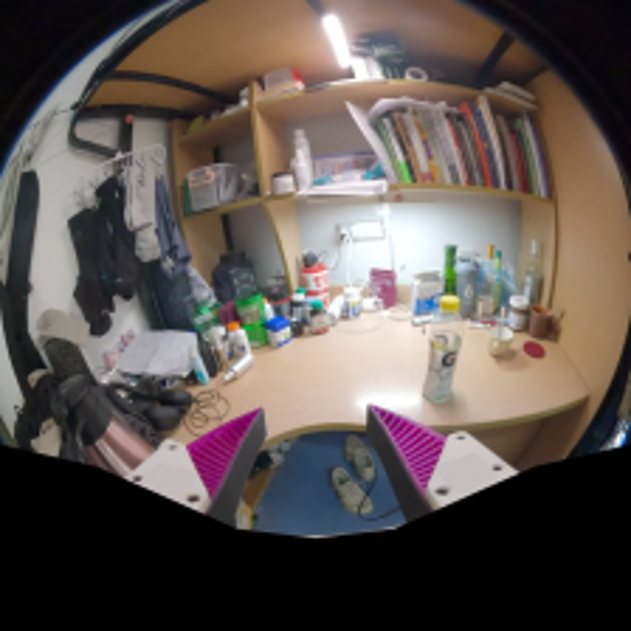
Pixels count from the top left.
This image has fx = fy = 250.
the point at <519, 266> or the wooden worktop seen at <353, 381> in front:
wooden worktop seen at <353, 381>
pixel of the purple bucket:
No purple bucket in this image.
